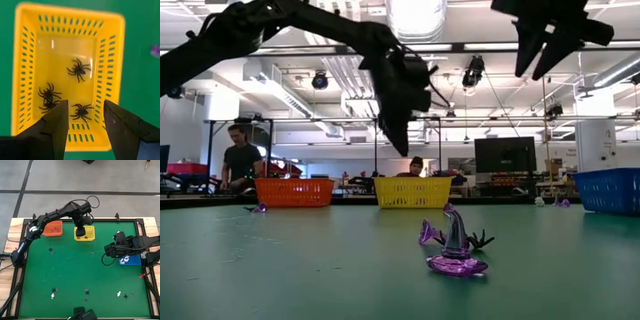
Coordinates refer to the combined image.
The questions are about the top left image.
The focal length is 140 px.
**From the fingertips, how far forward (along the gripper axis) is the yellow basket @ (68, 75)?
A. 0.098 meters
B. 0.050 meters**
A

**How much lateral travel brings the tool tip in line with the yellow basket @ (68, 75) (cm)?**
Left: 1.8 centimeters

